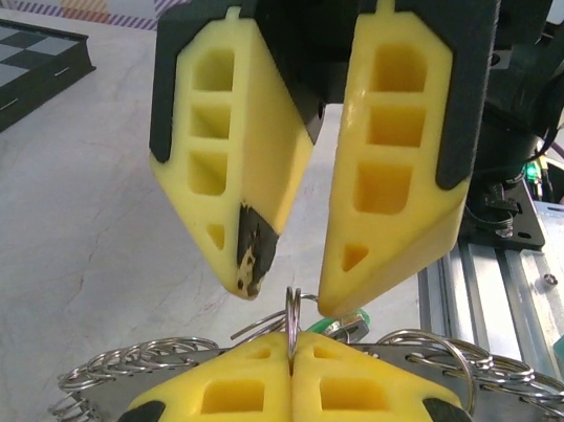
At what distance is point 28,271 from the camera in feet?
0.960

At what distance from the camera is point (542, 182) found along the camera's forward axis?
1.340 feet

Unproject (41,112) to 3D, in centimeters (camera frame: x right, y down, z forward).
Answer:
(-25.7, -10.5, 43.9)

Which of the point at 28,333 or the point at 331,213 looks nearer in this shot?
the point at 331,213

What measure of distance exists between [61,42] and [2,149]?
0.163m

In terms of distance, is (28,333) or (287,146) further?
(28,333)

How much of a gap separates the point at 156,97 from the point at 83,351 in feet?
0.698

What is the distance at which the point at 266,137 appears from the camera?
10.2 centimetres

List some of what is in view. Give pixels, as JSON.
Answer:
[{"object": "keyring", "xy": [489, 355]}]

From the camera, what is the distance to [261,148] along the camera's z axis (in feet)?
0.327

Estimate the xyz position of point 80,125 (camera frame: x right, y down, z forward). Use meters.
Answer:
(-0.210, -0.089, 0.427)

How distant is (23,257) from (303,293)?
8.08 inches

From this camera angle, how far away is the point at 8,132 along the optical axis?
41.0 centimetres

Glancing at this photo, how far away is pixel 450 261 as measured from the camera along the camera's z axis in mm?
323

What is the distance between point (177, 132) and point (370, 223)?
0.049m

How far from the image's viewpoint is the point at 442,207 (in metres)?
0.077

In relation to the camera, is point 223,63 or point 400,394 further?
point 223,63

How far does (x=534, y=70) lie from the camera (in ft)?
0.958
